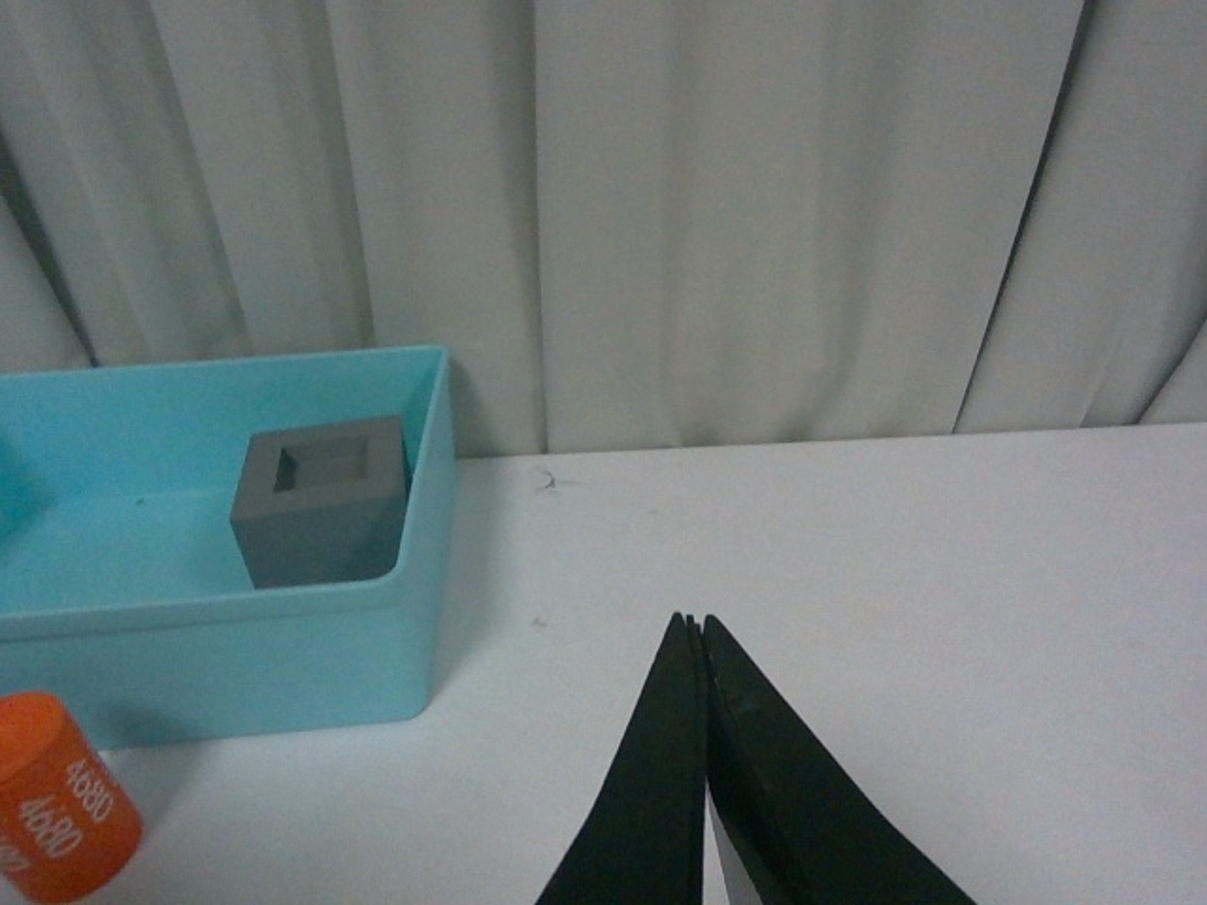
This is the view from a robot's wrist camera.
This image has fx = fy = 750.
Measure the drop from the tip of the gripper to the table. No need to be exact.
The drop is 25 cm.
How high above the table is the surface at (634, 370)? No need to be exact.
Its height is 7 cm.
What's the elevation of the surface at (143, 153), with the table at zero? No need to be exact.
It's 23 cm up.
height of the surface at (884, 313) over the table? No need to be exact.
It's 11 cm up.
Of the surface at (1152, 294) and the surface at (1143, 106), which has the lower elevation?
It's the surface at (1152, 294).
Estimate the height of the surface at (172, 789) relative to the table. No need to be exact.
It's 0 cm up.
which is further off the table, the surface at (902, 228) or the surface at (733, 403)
It's the surface at (902, 228).
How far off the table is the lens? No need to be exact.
The camera is at 32 cm.
